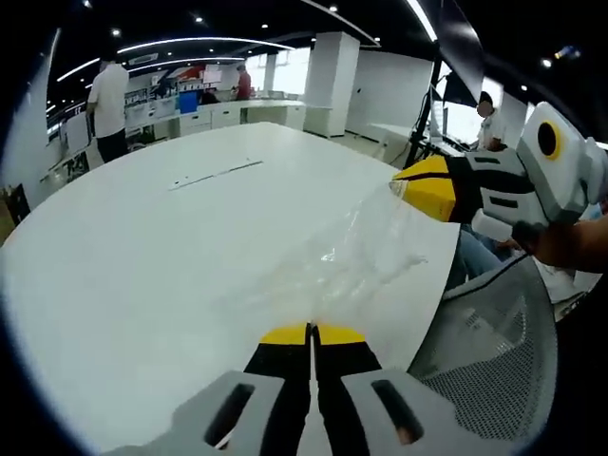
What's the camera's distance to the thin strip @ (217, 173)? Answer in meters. 0.507 meters.
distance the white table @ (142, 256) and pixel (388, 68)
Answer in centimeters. 532.5 centimeters.
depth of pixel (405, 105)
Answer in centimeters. 354.7 centimeters.
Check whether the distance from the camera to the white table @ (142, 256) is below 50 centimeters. Yes.
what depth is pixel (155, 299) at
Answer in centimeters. 20.5 centimeters.
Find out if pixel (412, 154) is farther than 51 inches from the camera No.
